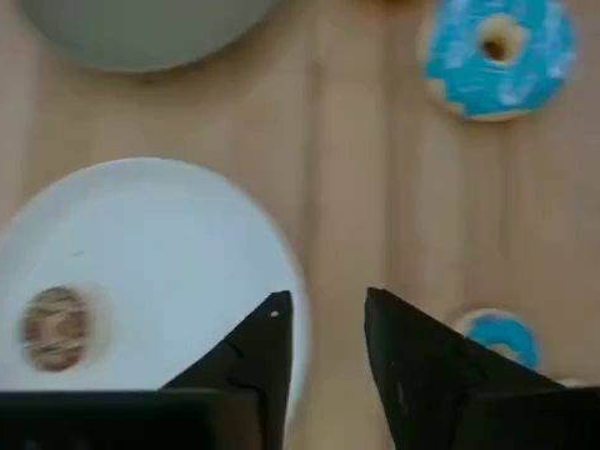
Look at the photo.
From the viewpoint of this photo, the tiny brown donut seen at (58, 328) is 225 millimeters away.
The camera is separated from pixel (443, 263) by 240 millimeters.
Pixel (64, 206) is at a depth of 240 millimeters.
The distance between the lens and pixel (305, 123) is 257 millimeters.
As far as I can tell, pixel (350, 94) is 259 millimeters from the camera.
Pixel (493, 211) lies at roughly 243 millimeters from the camera.
